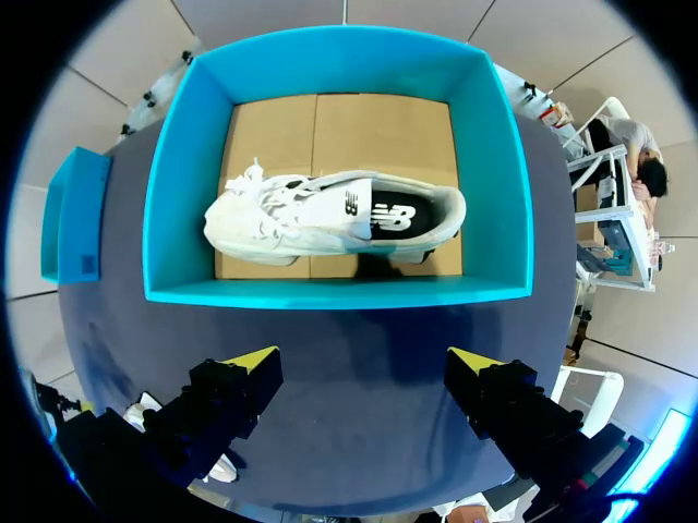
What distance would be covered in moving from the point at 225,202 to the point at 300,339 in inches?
7.99

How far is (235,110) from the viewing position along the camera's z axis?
0.266m

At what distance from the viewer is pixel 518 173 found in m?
0.175

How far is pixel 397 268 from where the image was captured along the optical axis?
0.985ft

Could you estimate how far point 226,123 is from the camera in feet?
0.851

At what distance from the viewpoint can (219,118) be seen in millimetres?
238

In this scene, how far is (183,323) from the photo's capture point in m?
0.283

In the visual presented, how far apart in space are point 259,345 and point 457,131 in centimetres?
43.5

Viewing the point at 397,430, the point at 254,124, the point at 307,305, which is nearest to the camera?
the point at 307,305

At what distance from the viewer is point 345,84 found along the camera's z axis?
0.258m

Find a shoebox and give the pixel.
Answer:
(338, 289)

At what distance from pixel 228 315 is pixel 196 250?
0.107m

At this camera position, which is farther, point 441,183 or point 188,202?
point 441,183

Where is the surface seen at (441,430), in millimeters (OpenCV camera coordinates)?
(141, 297, 325)

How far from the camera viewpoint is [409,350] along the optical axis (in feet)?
1.017

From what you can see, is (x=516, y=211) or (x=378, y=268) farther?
(x=378, y=268)

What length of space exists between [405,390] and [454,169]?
0.342m

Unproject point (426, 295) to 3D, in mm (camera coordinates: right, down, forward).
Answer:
(47, 21, 166)
